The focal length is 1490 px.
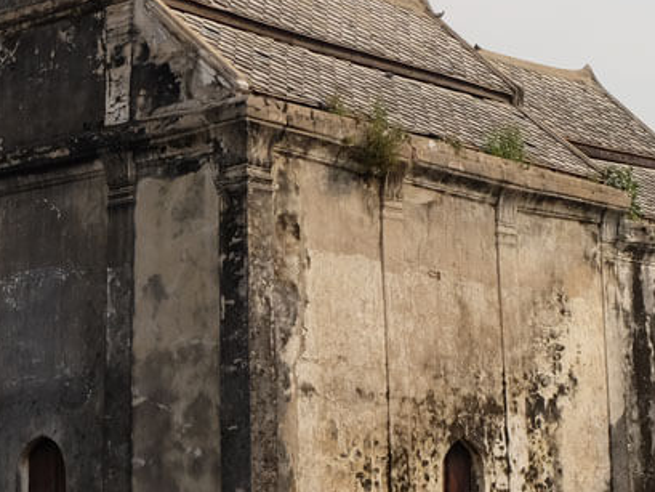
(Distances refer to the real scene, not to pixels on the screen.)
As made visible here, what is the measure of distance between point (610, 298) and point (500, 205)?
2173 millimetres

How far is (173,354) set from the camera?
1230cm

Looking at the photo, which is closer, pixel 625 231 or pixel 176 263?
pixel 176 263

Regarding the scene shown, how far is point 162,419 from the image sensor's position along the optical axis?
12.3 meters

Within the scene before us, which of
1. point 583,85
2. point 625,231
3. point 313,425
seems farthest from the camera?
point 583,85

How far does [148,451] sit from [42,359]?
1.57 metres

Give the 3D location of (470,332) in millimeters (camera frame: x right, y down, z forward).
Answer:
(1316, 806, 14122)

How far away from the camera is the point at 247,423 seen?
460 inches

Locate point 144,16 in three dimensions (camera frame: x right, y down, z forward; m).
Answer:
(-1.62, -2.05, 13.20)

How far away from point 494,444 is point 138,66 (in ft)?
15.8

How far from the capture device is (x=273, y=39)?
14.5m

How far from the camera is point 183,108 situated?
12646 millimetres

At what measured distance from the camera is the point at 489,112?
16.2 m

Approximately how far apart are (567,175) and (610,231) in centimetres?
106

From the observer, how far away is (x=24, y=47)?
46.3 feet

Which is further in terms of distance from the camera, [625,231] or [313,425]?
[625,231]

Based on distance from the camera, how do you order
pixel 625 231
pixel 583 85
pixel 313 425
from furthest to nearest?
pixel 583 85, pixel 625 231, pixel 313 425

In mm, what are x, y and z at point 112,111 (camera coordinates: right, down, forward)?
(-1918, -1209, 13233)

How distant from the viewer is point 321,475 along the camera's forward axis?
40.1ft

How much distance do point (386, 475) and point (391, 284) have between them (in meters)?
1.68

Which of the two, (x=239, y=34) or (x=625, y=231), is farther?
(x=625, y=231)

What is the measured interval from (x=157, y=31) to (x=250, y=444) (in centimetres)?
384

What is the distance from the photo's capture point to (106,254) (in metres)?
13.0
